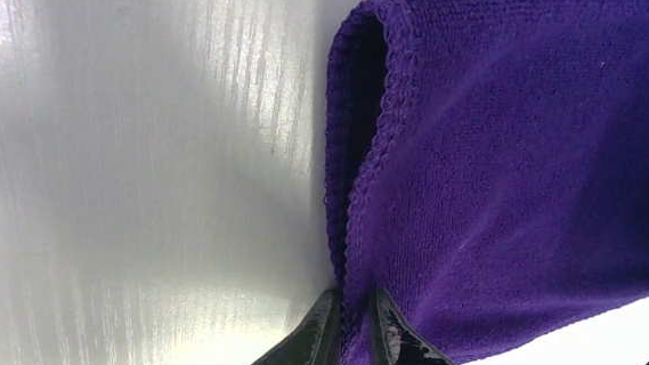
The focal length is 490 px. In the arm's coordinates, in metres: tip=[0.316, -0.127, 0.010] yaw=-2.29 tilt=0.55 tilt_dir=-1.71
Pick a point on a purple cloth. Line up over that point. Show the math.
Purple cloth: at (582, 111)
Going straight down, the gripper lands at: (347, 288)
Offset right in the image ≈ 0.075 m
Offset up in the image ≈ 0.047 m
Image right, in the arm's axes = (cos(yaw), sin(yaw)) = (cos(-2.29), sin(-2.29)) = (-0.659, -0.752)
Image up, in the arm's axes = (-sin(yaw), cos(yaw)) = (0.752, -0.659)
Move = offset right · image right + offset up · image up = 0.075 · (-0.659, -0.752) + 0.047 · (0.752, -0.659) = (-0.014, -0.087) m
Goal = tip + move = (0.316, -0.127) + (-0.014, -0.087) = (0.302, -0.214) m
Distance to move = √((-0.014)² + (-0.087)²) = 0.088 m
Lined up before the move (within 0.02 m)? 0.088 ≥ 0.02, so no
